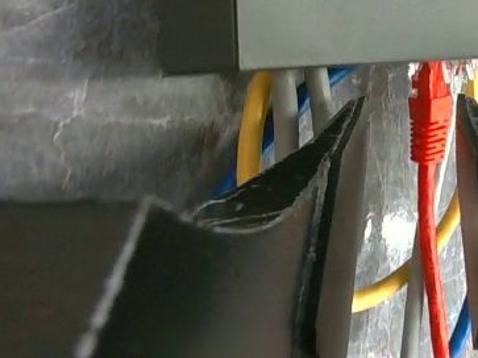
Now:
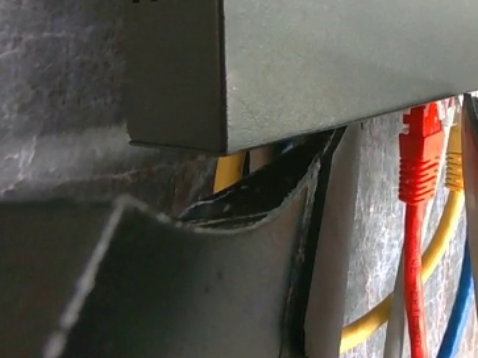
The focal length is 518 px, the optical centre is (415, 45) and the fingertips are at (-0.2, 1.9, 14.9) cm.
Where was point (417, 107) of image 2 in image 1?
[423, 69]
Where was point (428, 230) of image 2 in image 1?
[441, 197]
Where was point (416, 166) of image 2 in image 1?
[425, 127]
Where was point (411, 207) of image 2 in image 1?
[423, 166]
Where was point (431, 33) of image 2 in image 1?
out of view
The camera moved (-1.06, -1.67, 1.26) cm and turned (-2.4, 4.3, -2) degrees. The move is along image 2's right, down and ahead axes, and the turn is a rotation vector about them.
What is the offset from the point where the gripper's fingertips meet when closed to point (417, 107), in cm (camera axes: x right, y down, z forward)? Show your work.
Same point in image 1: (423, 69)
Lens distortion: small
Without the rotation = (423, 69) rotated by (2.4, -4.3, 2) degrees = (384, 47)
Parallax in y = 47 - 107 = -60 px
Pixels from centre = 47 - 45 = 2 px
Depth = (focal length × move down - pixels from centre × move ahead) / parallax = (518 × (-1.67) - 2 × 1.26) / (-60) = (-865.06 - 2.52) / (-60) = -867.58 / (-60) = 14.5 cm
Right of the camera = (x - centre x) × depth / focal length = (417 - 415) × 14.5 / 518 = 0.1 cm
Down from the camera = (y - centre y) × depth / focal length = (107 - 45) × 14.5 / 518 = 1.7 cm
Offset = (right, down, depth) - fingertips = (0.1, 1.7, 14.5) - (-0.2, 1.9, 14.9) = (0.3, -0.2, -0.4) cm
Between the fingers? yes
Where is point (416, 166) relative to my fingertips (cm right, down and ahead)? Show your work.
Same point in image 1: (425, 127)
Lens distortion: small
Without the rotation = (425, 127) rotated by (2.4, -4.3, 2) degrees = (384, 105)
Parallax in y = 105 - 166 = -61 px
Pixels from centre = 105 - 45 = 60 px
Depth = (focal length × move down - pixels from centre × move ahead) / parallax = (518 × (-1.67) - 60 × 1.26) / (-61) = (-865.06 - 75.6) / (-61) = -940.66 / (-61) = 15.4 cm
Right of the camera = (x - centre x) × depth / focal length = (416 - 415) × 15.4 / 518 = 0.0 cm
Down from the camera = (y - centre y) × depth / focal length = (166 - 45) × 15.4 / 518 = 3.6 cm
Offset = (right, down, depth) - fingertips = (0.0, 3.6, 15.4) - (-0.2, 1.9, 14.9) = (0.2, 1.7, 0.5) cm
Between the fingers? maybe
